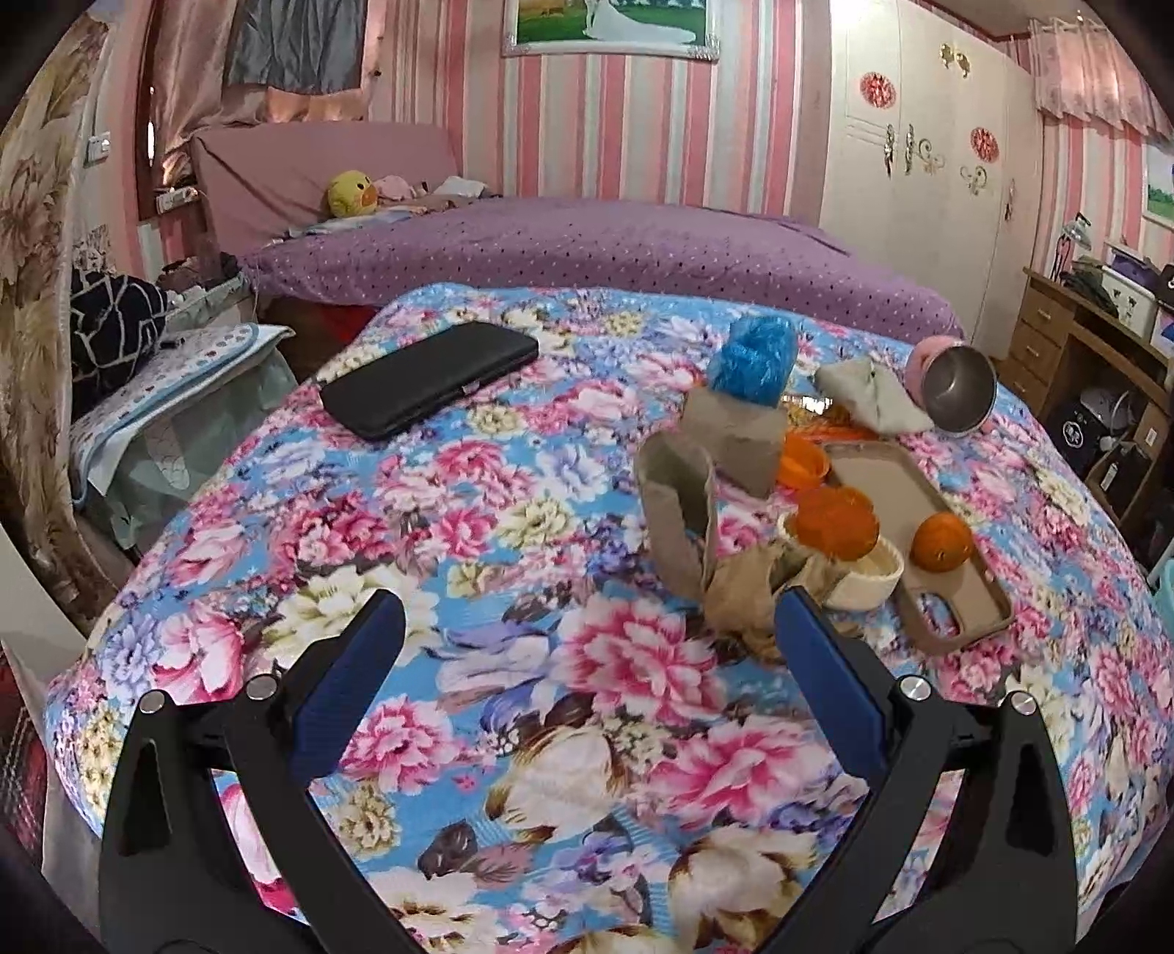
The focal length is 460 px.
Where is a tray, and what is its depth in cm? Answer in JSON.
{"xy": [878, 468], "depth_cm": 23.9}
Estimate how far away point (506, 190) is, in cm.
254.5
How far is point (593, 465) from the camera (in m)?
0.24
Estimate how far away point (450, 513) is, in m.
0.20
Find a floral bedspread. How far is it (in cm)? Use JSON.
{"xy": [569, 766], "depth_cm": 11.1}
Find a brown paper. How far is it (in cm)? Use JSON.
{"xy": [743, 435], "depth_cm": 21.5}
